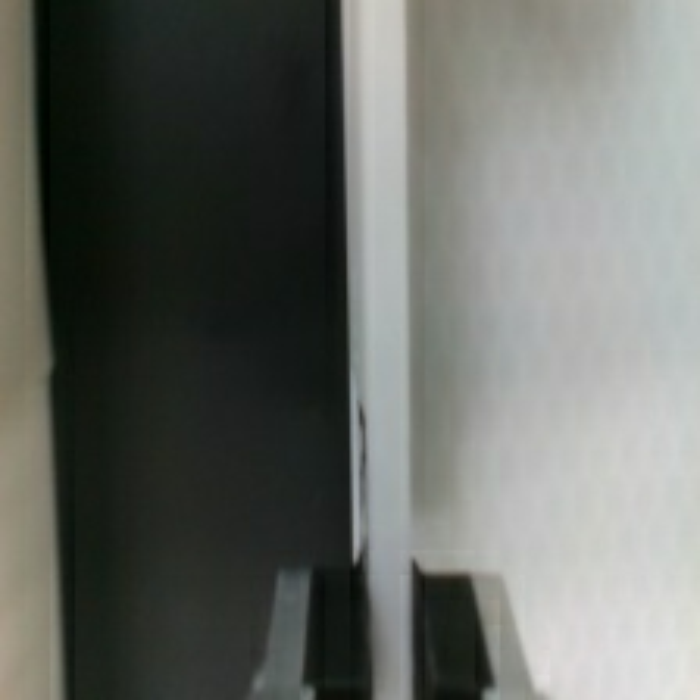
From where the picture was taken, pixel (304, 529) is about 13.4 cm away.
